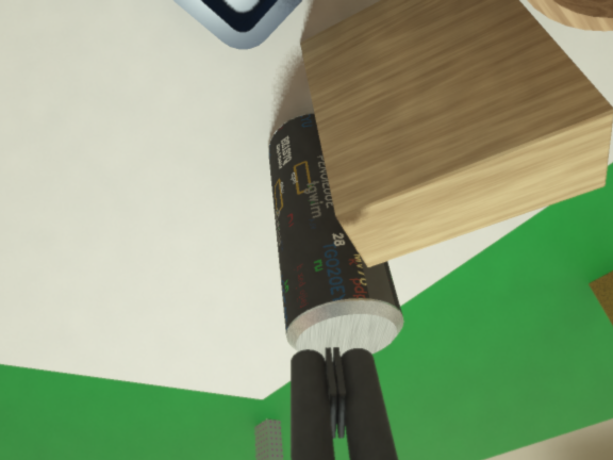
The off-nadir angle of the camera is 50 deg.
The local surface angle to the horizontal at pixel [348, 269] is 90 deg.
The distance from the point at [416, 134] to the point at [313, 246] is 7 cm.
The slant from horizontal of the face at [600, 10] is 90 deg.
